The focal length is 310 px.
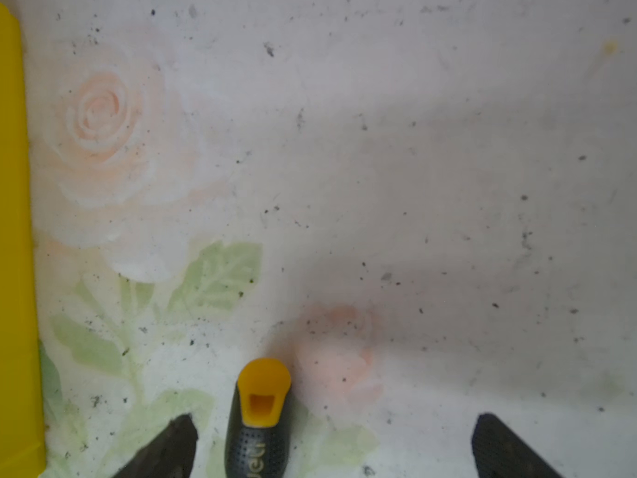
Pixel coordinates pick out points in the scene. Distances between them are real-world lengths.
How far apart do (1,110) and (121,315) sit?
101 millimetres

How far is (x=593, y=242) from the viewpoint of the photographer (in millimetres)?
109

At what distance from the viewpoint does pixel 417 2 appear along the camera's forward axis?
0.122 meters

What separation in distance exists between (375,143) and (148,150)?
0.340ft

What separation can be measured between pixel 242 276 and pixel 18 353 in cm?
11.6

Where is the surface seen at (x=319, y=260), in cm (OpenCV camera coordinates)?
(0.1, 0.9, 13.2)

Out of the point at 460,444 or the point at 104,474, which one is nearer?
the point at 460,444

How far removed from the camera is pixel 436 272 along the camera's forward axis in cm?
12.2

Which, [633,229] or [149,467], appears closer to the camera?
[149,467]

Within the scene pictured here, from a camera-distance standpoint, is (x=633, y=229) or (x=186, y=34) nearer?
(x=633, y=229)

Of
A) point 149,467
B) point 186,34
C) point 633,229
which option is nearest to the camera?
point 149,467

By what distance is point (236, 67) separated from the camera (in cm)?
13.9

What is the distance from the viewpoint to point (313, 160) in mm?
132

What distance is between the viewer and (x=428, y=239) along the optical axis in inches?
4.81

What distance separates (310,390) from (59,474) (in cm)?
14.6

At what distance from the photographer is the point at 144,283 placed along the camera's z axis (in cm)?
15.1

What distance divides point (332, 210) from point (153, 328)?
0.328 ft

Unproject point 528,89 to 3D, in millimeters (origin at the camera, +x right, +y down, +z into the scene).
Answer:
(78, -52, 113)

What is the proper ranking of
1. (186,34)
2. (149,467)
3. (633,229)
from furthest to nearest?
(186,34), (633,229), (149,467)

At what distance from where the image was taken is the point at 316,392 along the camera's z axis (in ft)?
0.440

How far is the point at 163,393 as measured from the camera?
0.494 ft

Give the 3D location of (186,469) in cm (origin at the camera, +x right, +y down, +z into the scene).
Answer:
(-3.7, 6.0, 8.7)

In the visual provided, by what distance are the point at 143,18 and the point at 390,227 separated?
0.462 ft
